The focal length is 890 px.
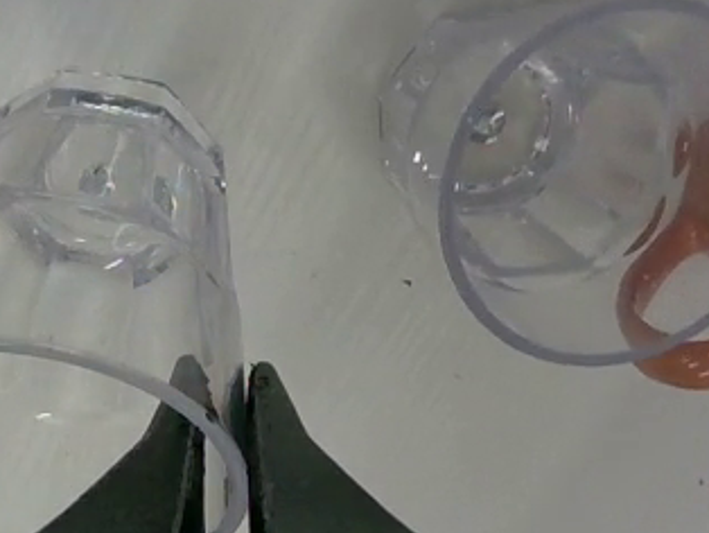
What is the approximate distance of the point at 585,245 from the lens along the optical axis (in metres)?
0.303

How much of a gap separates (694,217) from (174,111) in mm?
160

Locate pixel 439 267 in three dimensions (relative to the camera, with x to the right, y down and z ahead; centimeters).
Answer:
(2.7, 0.0, 29.5)

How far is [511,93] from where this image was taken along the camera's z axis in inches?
10.99

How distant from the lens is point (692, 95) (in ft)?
0.967

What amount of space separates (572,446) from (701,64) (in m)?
0.138

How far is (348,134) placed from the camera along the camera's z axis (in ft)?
0.892

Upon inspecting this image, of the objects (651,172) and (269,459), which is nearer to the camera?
(269,459)

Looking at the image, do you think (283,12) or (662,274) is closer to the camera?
(283,12)

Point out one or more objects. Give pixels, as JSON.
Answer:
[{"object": "clear glass", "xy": [25, 319]}]

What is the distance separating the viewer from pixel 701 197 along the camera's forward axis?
28.1 centimetres

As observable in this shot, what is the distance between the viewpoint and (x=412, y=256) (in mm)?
291

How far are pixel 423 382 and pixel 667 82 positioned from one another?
0.124 m

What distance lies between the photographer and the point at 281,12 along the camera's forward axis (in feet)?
0.834

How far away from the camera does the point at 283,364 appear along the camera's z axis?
29.3cm

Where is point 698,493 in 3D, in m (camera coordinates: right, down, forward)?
(0.129, 0.086, 0.354)
